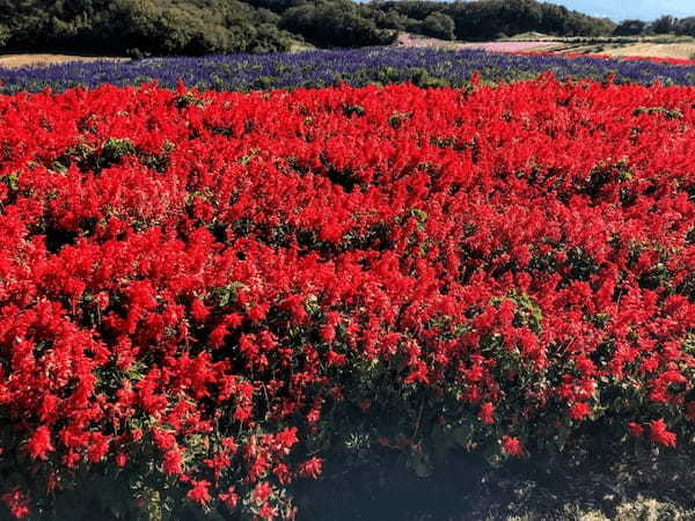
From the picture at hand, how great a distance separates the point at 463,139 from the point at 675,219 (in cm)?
340

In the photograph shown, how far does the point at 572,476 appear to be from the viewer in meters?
5.04

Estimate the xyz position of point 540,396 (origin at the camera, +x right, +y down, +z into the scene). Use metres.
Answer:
(1.59, 1.12, 4.50)

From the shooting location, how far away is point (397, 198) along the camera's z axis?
22.6ft

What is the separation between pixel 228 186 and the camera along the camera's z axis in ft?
21.6

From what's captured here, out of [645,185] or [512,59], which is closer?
[645,185]

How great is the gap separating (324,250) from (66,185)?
9.92 ft

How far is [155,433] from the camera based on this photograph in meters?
3.62

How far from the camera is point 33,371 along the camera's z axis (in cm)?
364

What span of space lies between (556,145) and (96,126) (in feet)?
24.4

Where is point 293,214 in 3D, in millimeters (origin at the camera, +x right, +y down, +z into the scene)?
(-613, -520, 6199)

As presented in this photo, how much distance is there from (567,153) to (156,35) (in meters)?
26.7

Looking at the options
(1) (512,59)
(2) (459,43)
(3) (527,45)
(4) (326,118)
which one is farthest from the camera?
(2) (459,43)

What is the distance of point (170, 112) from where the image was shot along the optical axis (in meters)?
9.62

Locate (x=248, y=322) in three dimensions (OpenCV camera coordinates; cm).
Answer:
(-85, 53, 470)

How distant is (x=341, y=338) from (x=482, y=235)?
233 cm

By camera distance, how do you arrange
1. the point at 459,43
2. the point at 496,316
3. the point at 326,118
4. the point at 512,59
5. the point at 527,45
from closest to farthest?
1. the point at 496,316
2. the point at 326,118
3. the point at 512,59
4. the point at 527,45
5. the point at 459,43

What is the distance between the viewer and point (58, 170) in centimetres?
725

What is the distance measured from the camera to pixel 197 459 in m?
4.08

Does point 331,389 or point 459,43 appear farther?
point 459,43

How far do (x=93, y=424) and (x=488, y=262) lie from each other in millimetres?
4223

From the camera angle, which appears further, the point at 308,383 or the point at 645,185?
the point at 645,185

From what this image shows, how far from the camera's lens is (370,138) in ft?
29.0
